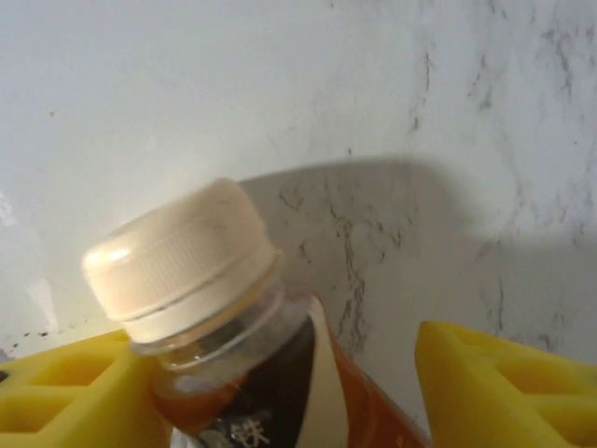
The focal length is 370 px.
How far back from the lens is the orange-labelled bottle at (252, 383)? Around 64 mm.
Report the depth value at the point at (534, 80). It's about 104 mm away.
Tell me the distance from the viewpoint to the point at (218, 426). I'd estimate 64 mm.
